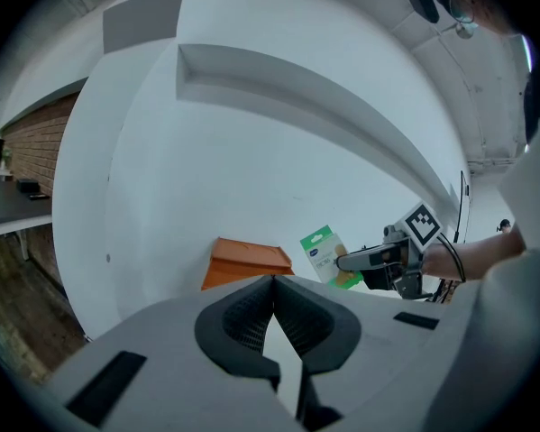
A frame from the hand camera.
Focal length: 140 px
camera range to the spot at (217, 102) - 45.8 cm
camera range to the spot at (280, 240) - 58.0 cm
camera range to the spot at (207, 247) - 52.1 cm
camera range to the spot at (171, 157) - 45.2 cm
